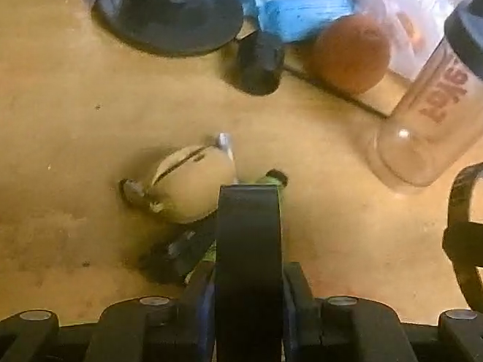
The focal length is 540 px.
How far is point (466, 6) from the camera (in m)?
0.394
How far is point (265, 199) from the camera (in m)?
0.132
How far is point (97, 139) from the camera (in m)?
0.416
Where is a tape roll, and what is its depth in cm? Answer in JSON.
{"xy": [248, 297], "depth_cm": 11.9}
